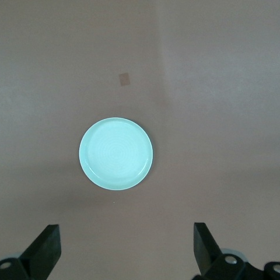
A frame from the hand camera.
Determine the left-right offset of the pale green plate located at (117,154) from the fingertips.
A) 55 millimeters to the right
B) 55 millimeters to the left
B
